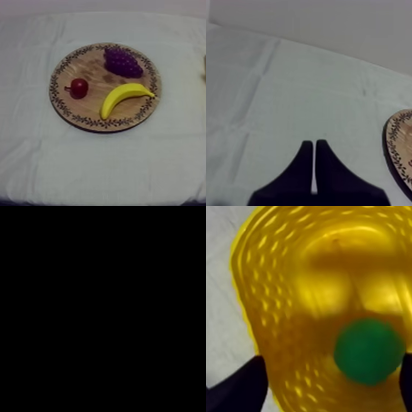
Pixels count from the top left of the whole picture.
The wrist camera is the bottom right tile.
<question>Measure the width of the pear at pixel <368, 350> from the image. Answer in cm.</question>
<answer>Approx. 6.5 centimeters</answer>
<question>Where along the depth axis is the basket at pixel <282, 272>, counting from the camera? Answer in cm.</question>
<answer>Approx. 26.1 centimeters</answer>
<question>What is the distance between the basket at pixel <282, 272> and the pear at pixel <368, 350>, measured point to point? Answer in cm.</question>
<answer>Approx. 12.6 centimeters</answer>
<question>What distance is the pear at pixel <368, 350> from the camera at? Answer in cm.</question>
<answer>Approx. 21.8 centimeters</answer>
